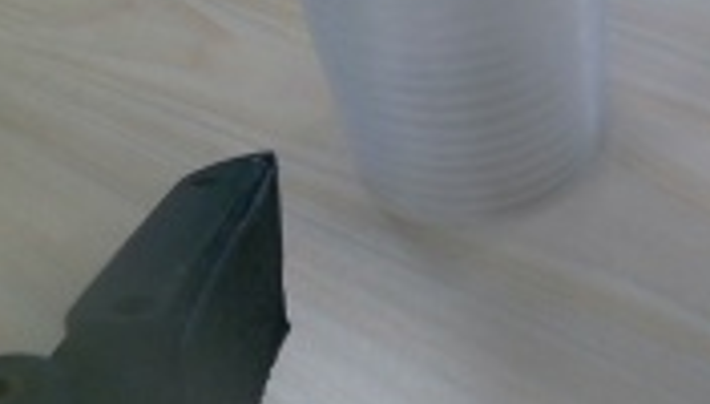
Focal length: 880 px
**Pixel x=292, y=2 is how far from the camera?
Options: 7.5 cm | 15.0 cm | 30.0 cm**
30.0 cm

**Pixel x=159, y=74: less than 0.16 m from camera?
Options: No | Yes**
No

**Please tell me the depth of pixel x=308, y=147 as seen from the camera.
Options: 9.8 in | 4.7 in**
9.8 in

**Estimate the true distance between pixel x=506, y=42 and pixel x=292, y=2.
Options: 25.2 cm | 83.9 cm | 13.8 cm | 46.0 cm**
13.8 cm

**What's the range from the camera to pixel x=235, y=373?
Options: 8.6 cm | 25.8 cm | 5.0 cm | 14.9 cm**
8.6 cm

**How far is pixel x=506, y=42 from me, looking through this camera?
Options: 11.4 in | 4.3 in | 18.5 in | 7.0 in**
7.0 in

